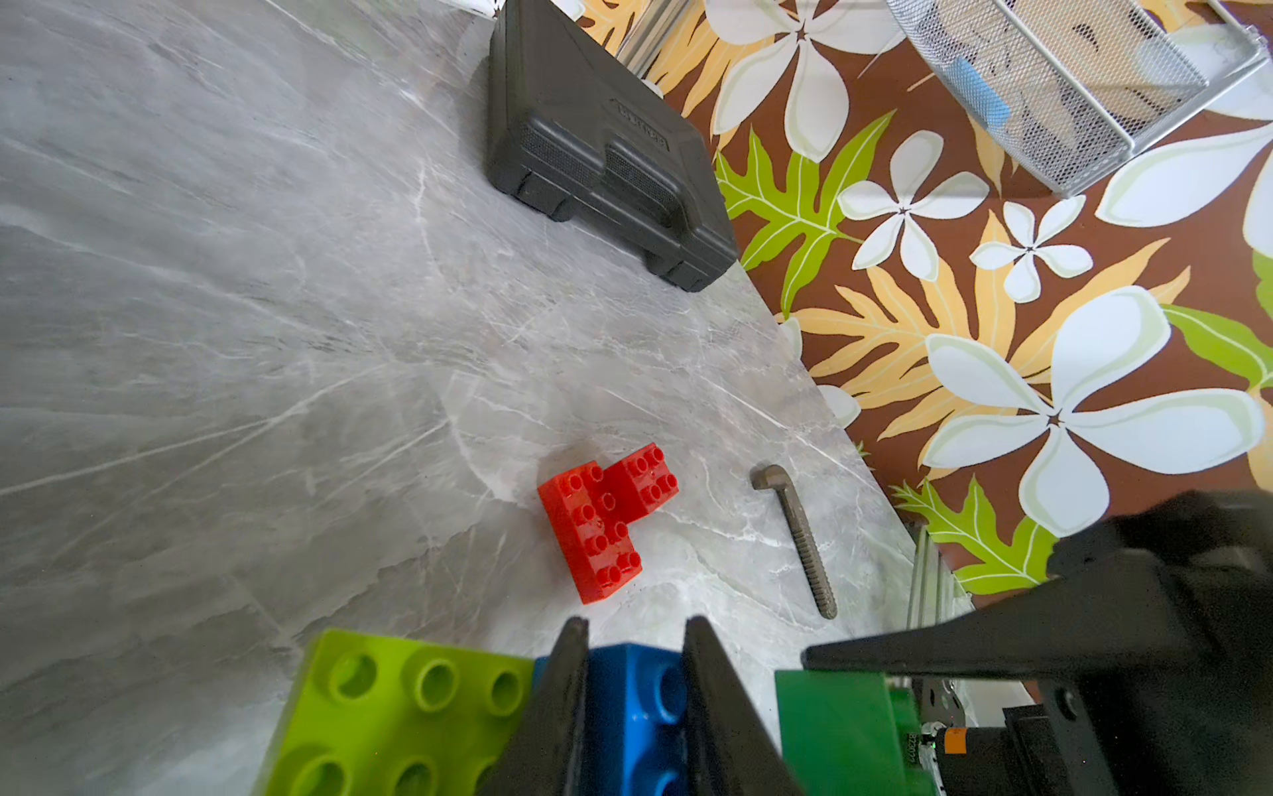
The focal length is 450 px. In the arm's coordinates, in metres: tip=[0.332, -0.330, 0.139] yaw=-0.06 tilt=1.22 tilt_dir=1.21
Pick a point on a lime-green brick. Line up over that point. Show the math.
Lime-green brick: pixel (398, 709)
Spot straight below the gripper: (633, 646)
Gap right in the picture ≈ -0.039 m
Gap up in the picture ≈ -0.010 m
Picture right, in the arm's axes = (cos(yaw), sin(yaw)) = (cos(-0.06), sin(-0.06)) = (0.998, -0.060)
Picture up, in the arm's axes = (-sin(yaw), cos(yaw)) = (0.060, 0.998)
Move = gap right · picture right + gap up · picture up = -0.039 · (0.998, -0.060) + (-0.010) · (0.060, 0.998) = (-0.040, -0.008) m
New position = tip + move = (0.332, -0.330) + (-0.040, -0.008) = (0.292, -0.338) m
Length of the move = √((-0.040)² + (-0.008)²) = 0.041 m
Lined up to begin with (within 0.02 m)? 0.041 ≥ 0.02, so no
